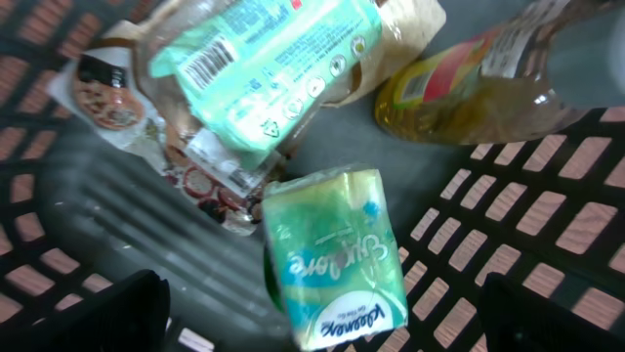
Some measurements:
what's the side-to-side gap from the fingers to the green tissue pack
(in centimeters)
right 0.9 centimeters
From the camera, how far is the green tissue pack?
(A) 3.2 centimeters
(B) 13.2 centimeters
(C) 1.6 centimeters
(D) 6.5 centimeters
B
